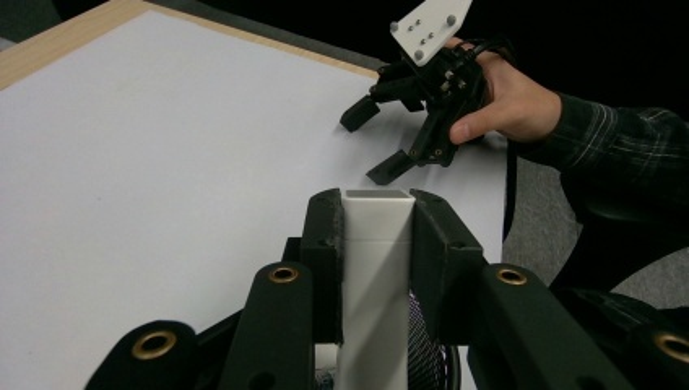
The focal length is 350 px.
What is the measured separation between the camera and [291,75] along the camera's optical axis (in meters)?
0.45

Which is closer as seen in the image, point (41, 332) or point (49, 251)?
point (41, 332)

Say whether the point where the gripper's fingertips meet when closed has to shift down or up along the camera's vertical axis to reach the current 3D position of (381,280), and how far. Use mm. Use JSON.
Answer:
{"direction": "down", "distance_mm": 19}

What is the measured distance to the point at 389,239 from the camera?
101 mm

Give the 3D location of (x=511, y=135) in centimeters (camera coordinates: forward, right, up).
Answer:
(33.0, 15.8, 5.5)

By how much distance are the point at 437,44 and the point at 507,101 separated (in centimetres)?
8.8

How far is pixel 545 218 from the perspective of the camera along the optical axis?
1.14 meters

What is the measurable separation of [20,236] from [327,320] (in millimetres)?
311

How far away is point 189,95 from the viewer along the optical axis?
0.40m

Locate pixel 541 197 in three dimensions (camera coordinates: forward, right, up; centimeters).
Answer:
(119.9, 68.2, -1.1)

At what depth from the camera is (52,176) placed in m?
0.31

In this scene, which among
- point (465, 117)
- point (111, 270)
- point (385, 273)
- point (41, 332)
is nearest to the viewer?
point (385, 273)

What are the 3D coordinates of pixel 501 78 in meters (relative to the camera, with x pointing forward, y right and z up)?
(0.311, 0.141, 0.103)

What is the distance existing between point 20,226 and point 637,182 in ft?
1.74

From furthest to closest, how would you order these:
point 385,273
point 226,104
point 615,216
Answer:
point 226,104, point 615,216, point 385,273

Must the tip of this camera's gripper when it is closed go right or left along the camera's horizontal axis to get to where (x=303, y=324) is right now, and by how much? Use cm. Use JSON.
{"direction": "left", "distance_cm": 1.7}

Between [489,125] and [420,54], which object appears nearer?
[420,54]

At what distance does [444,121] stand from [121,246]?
0.28 meters

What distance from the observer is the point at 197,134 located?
14.25 inches

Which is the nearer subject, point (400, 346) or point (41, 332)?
point (400, 346)

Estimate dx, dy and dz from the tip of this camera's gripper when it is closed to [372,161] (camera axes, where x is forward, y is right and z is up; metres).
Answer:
(0.251, 0.020, 0.040)

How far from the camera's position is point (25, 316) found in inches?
9.23

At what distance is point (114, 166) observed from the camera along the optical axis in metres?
0.32

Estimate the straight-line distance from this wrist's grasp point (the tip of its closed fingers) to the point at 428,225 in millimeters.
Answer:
26

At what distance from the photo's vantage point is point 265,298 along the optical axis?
6.5 cm

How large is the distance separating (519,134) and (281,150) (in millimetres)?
229

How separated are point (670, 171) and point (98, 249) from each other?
488 mm
